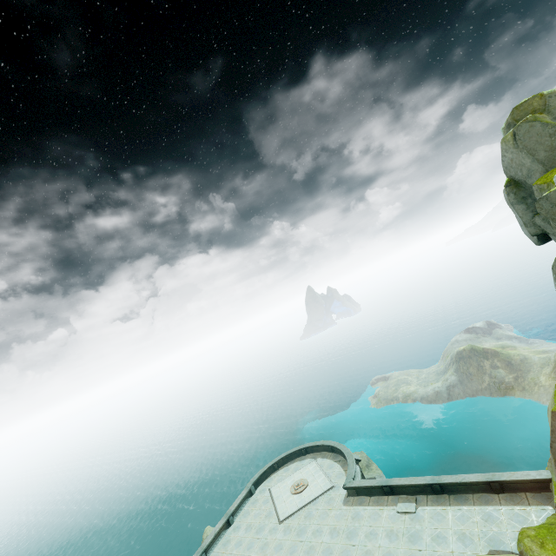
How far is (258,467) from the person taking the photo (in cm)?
6606

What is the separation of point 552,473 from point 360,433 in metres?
43.5

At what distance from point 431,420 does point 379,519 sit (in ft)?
120

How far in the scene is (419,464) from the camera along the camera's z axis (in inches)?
1705

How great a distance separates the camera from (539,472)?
57.3 feet

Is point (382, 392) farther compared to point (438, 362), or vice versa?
point (438, 362)

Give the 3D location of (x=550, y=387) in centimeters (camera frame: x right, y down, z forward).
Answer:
(3900, 1574, 3981)

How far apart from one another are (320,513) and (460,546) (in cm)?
1074

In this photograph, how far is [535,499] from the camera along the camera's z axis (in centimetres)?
1683

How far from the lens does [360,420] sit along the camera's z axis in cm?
5900

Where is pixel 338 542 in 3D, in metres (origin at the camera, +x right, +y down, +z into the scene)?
(4.32, 18.93, 19.89)

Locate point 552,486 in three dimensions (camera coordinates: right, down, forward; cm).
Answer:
(1644, 1253, 1667)

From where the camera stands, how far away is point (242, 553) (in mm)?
22703

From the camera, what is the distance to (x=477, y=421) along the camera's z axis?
45000 mm

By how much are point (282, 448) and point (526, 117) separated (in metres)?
77.2

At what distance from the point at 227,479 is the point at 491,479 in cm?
7730

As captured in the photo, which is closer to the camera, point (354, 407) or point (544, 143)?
point (544, 143)

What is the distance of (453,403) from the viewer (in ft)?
161

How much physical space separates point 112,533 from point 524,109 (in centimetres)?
10586

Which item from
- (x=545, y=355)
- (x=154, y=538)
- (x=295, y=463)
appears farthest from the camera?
(x=154, y=538)

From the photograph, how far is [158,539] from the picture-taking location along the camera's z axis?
56.6 meters

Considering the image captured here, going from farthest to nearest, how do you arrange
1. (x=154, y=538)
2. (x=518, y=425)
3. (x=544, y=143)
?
(x=154, y=538) → (x=518, y=425) → (x=544, y=143)

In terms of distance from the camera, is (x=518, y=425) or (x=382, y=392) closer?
(x=518, y=425)
